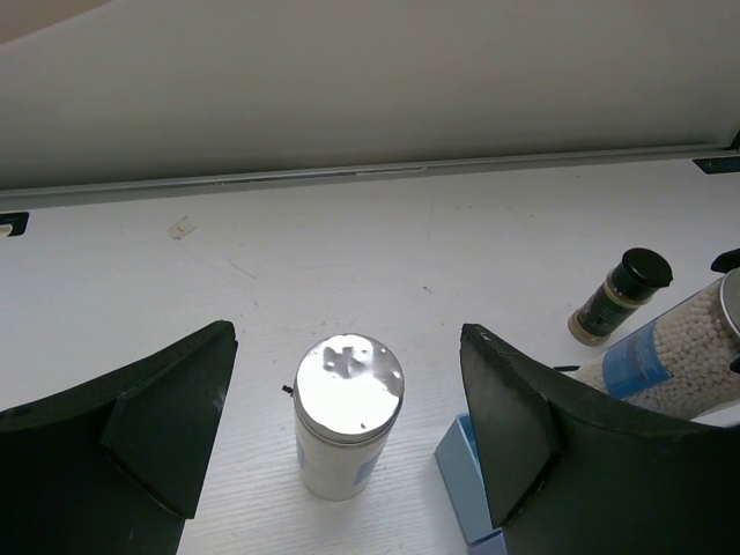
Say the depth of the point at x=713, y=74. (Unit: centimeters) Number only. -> 63
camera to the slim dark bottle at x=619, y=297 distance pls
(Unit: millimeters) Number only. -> 390
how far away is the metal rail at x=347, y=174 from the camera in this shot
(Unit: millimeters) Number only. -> 572
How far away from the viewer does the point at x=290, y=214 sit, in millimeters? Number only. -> 510
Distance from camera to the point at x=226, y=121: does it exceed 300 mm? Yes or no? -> yes
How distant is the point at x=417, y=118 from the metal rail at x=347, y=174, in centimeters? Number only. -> 12
